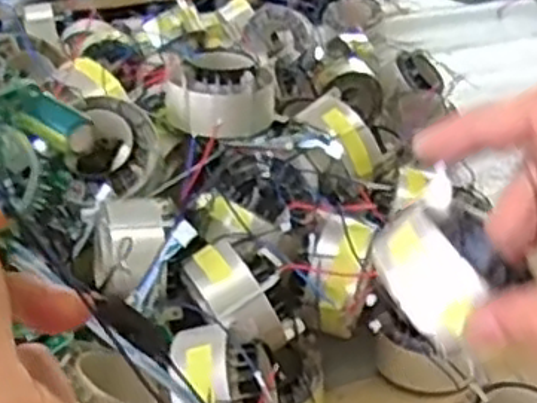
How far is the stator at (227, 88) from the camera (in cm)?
52.6
